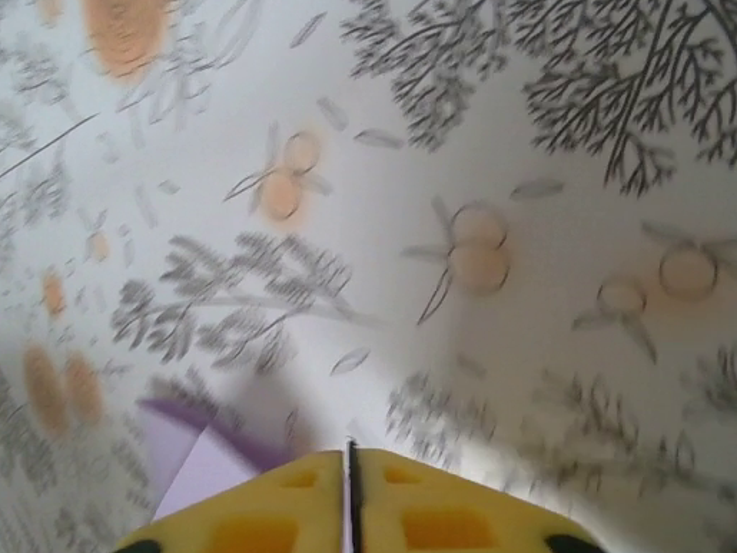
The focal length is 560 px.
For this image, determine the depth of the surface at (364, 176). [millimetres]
About 105 millimetres from the camera.
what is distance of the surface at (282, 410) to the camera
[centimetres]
About 13.4 centimetres from the camera.
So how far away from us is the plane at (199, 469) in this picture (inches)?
About 6.4 inches from the camera.
